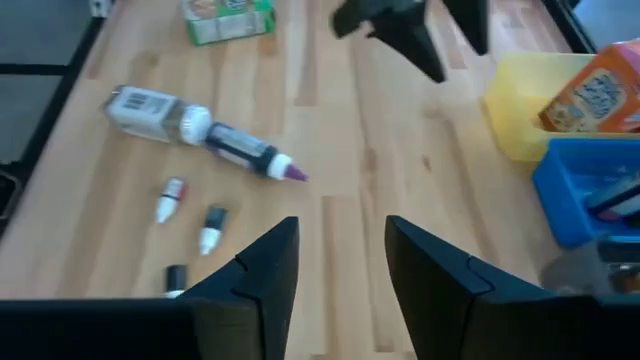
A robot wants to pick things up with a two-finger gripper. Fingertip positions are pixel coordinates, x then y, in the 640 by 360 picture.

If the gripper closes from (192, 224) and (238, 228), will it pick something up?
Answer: Yes

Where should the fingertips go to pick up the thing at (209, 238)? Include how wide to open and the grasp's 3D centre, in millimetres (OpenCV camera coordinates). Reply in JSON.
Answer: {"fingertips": [[194, 231], [233, 234]], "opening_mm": 40, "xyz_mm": [-106, 56, 330]}

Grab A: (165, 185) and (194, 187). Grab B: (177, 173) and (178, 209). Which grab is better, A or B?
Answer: A

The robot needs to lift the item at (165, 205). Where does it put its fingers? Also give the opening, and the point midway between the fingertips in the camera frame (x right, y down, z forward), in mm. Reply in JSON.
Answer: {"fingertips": [[155, 199], [189, 206]], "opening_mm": 37, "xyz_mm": [-154, 26, 344]}

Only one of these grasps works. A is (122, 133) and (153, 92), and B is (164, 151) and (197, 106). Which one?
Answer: B

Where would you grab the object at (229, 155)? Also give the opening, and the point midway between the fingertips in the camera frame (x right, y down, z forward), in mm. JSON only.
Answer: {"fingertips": [[186, 152], [214, 115]], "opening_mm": 59, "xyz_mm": [-136, -52, 379]}

